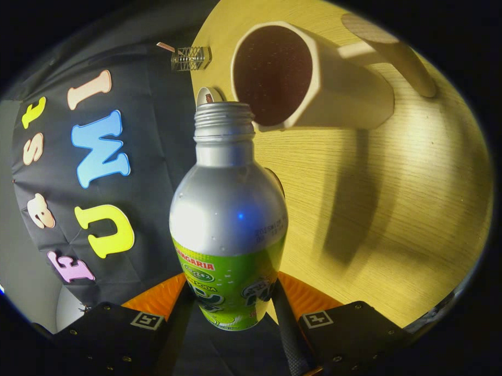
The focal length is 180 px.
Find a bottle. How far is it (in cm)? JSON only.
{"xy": [229, 218], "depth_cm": 7.4}
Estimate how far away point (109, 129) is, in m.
0.582
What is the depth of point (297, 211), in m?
0.272
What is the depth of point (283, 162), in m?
0.260
